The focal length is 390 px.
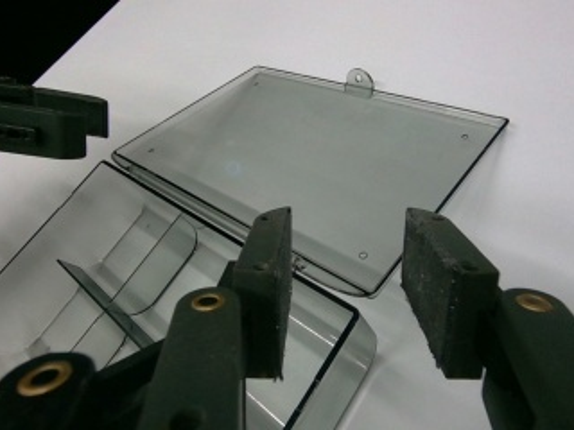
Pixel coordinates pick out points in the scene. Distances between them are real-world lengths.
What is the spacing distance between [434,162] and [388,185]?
2.7cm

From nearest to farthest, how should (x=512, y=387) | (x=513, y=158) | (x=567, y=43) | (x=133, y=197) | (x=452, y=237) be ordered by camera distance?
(x=512, y=387), (x=452, y=237), (x=513, y=158), (x=567, y=43), (x=133, y=197)

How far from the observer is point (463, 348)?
0.242 ft

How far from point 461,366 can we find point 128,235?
0.229 meters

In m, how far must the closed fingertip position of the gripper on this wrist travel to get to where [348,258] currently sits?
0.077

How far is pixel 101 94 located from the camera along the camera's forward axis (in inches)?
14.84

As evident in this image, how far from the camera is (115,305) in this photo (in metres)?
0.201

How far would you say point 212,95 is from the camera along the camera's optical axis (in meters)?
0.305

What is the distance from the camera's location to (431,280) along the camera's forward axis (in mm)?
82

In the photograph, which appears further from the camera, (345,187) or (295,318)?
(345,187)

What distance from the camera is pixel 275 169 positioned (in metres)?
0.239

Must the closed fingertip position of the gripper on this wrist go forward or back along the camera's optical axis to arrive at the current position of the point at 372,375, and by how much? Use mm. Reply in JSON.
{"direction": "forward", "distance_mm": 45}

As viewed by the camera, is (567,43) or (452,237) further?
(567,43)

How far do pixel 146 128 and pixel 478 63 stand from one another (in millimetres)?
244

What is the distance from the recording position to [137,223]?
26.0 cm

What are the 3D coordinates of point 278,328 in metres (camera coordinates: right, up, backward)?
(-0.001, -0.022, -0.076)

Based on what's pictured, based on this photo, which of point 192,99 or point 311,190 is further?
point 192,99

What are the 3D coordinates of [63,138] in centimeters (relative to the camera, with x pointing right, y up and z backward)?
(-11.0, 3.8, -20.0)

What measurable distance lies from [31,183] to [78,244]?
149 millimetres

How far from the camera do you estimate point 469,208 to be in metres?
0.176

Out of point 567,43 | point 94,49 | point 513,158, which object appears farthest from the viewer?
point 94,49

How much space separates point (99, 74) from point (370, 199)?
33.3cm

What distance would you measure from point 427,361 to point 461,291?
0.312ft

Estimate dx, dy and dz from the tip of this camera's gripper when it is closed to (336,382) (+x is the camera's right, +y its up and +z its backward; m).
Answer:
(0.000, -0.049, -0.020)

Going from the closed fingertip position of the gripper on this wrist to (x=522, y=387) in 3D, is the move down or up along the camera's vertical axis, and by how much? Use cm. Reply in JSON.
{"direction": "down", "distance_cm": 1.7}

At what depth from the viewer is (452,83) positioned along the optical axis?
21.8cm

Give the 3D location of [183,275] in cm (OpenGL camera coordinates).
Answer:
(-5.7, -3.4, -22.2)
